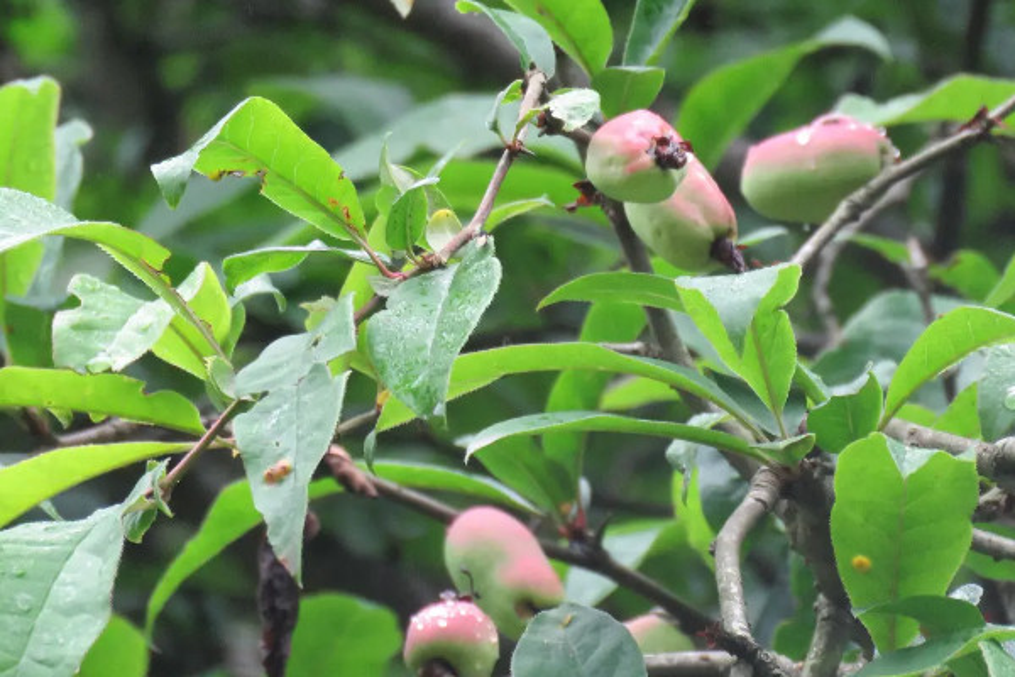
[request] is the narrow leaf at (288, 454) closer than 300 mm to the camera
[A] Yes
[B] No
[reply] [B]
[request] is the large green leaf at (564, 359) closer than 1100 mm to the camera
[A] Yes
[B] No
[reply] [A]
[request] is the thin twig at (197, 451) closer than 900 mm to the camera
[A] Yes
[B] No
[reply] [A]
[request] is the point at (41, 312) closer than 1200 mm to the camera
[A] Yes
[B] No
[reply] [A]
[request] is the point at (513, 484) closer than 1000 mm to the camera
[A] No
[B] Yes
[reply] [B]
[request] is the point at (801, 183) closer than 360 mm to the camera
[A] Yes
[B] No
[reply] [B]
